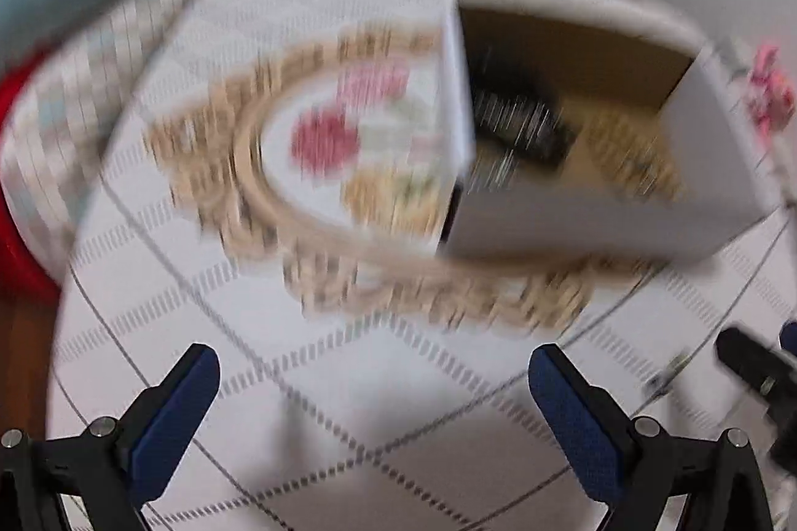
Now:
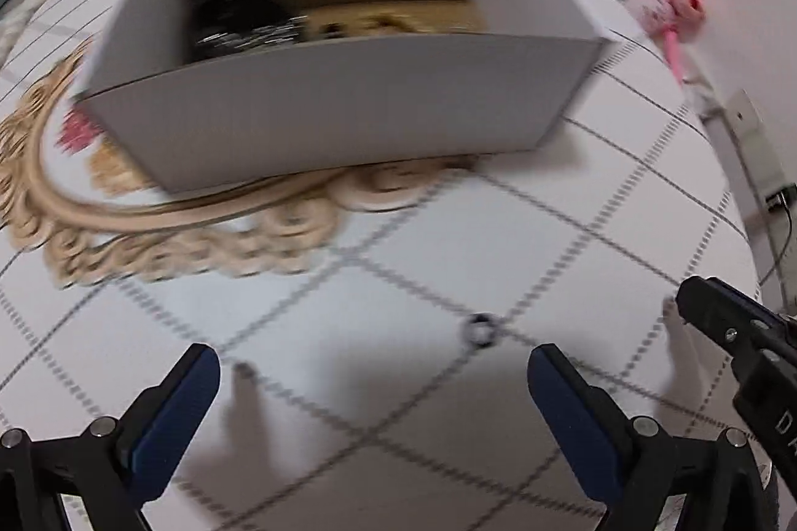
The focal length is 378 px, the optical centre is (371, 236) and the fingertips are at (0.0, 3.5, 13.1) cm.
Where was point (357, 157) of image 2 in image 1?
[606, 248]
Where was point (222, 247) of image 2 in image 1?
[505, 305]
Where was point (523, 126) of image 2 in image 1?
[707, 244]
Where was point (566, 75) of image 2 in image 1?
[735, 226]
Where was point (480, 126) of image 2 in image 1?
[686, 242]
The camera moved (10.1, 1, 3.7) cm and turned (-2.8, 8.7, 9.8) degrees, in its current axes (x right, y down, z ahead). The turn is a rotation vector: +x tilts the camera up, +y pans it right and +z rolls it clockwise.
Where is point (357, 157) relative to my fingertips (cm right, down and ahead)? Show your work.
In image 1: (606, 248)
Lens distortion: too large to triangulate
Depth ≈ 14.9 cm
Right of the camera = (x - centre x) * depth / focal length = (357 - 371) * 14.9 / 378 = -0.6 cm
Down from the camera = (y - centre y) * depth / focal length = (157 - 236) * 14.9 / 378 = -3.1 cm
Offset = (right, down, depth) - fingertips = (-0.6, -3.1, 14.9) - (0.0, 3.5, 13.1) = (-0.6, -6.6, 1.8) cm
If I closed now, would that point be between the fingertips? no
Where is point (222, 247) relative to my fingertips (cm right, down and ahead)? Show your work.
In image 1: (505, 305)
Lens distortion: too large to triangulate
Depth ≈ 14.5 cm
Right of the camera ≈ -6.1 cm
Down from the camera ≈ 0.5 cm
Offset = (right, down, depth) - fingertips = (-6.1, 0.5, 14.5) - (0.0, 3.5, 13.1) = (-6.1, -3.0, 1.4) cm
If I closed now, would that point be between the fingertips? no
